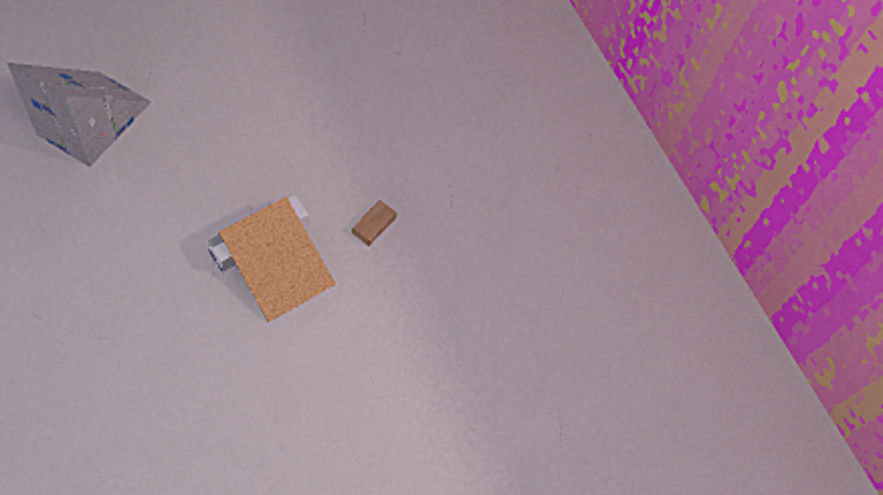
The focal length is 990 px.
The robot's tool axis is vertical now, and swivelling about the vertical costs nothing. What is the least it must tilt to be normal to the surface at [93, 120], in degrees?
~90 degrees
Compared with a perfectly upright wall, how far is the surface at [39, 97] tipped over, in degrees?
~0 degrees
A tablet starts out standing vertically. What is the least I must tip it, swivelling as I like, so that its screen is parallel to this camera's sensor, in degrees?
~61 degrees
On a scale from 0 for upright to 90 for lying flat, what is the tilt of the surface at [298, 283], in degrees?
~69 degrees
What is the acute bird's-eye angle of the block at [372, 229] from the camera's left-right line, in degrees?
~52 degrees
